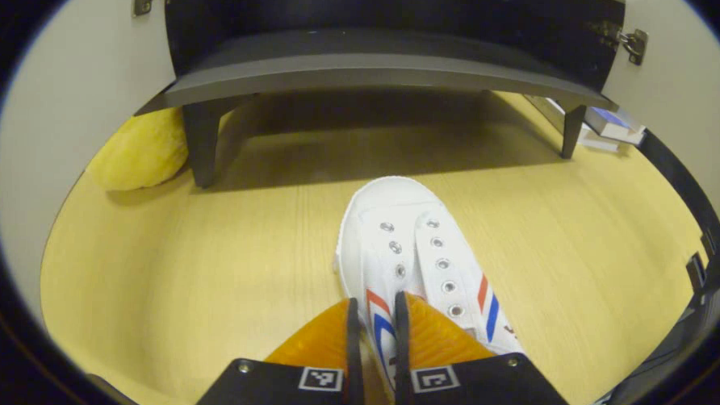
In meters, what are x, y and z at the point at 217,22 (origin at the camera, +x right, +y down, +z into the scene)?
(-0.189, -0.252, 0.211)

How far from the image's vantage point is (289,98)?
36.3cm

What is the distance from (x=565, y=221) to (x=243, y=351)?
330 mm

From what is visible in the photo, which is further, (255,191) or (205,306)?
(255,191)

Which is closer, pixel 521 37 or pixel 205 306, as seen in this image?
pixel 205 306

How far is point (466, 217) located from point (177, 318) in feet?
0.901

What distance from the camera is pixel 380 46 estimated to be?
0.192m

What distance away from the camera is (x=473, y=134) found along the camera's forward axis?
1.021 ft

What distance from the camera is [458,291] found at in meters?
0.140

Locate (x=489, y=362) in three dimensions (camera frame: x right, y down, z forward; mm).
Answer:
(43, 64, 64)

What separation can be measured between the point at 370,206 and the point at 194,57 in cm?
24.0

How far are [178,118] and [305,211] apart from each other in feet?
0.555

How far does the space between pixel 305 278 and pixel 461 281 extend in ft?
0.371

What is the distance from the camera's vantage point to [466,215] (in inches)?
8.85

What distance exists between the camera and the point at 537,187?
0.248 meters

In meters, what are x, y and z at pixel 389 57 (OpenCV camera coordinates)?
(0.021, -0.124, 0.166)

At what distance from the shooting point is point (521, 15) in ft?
0.859

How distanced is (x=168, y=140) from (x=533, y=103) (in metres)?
0.592

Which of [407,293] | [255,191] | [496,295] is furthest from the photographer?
[255,191]

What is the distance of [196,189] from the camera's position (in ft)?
0.794

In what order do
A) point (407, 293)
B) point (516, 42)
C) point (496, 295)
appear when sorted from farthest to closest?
point (516, 42) → point (496, 295) → point (407, 293)

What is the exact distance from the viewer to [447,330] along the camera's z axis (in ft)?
0.324

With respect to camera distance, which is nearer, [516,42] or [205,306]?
[205,306]
